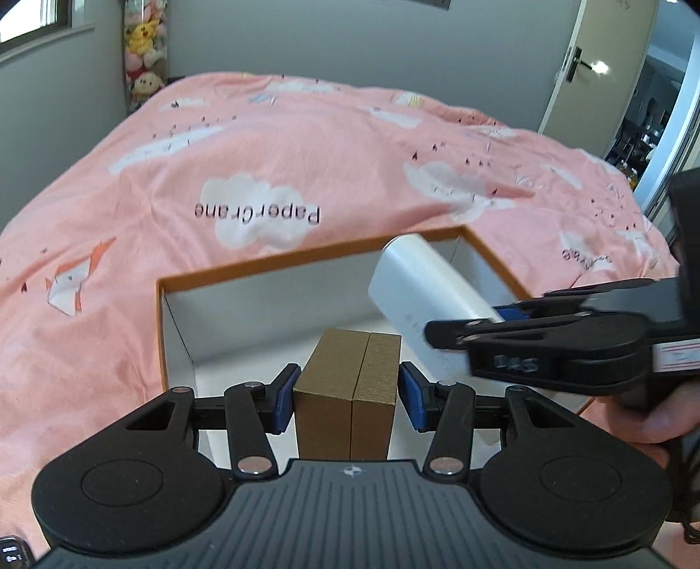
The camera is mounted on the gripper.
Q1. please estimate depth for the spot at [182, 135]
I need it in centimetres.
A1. Approximately 49.3 centimetres.

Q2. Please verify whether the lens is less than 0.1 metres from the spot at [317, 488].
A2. Yes.

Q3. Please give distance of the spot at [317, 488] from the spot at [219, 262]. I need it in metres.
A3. Approximately 0.354 metres.

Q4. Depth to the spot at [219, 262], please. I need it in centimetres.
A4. Approximately 36.6 centimetres.

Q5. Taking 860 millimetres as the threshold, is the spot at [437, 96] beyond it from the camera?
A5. Yes.

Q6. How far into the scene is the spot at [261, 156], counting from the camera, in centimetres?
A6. Approximately 42.7 centimetres.

